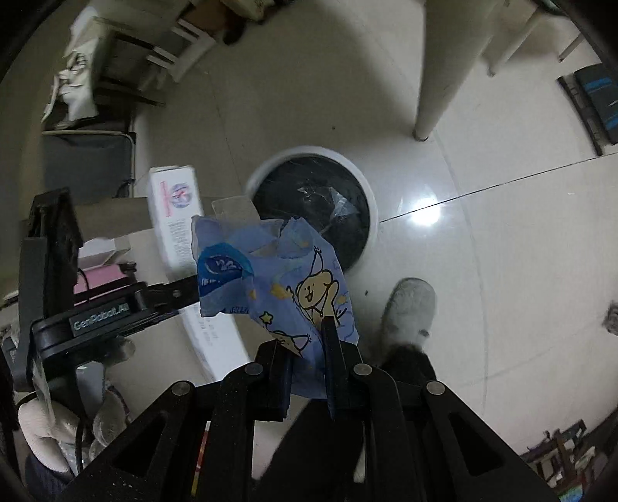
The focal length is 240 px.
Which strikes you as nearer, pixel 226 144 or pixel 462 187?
pixel 462 187

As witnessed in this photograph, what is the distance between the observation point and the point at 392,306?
1.739 ft

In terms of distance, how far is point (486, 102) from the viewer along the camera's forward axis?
362 millimetres

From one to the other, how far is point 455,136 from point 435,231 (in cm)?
23.4

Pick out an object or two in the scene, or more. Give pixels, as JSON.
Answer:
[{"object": "blue wrapper", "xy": [270, 285]}, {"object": "black-lined bin", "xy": [313, 208]}]

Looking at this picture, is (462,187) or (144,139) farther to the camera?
(144,139)

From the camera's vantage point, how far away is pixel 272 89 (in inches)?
21.98

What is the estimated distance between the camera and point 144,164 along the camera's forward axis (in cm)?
84.8

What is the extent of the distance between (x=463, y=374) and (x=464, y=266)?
31.5 centimetres

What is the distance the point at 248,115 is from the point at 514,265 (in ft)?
2.71

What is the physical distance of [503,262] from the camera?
0.43m

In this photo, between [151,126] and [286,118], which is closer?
[286,118]

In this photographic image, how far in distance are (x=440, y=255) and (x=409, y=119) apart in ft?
1.07

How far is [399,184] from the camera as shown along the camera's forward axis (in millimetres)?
494

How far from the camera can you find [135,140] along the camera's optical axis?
2.893 ft

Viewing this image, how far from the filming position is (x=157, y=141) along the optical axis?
789mm

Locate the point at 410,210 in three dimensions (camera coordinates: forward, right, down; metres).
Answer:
(0.497, 0.228, -0.109)

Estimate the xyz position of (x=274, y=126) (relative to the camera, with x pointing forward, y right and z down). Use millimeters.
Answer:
(579, -96, -362)
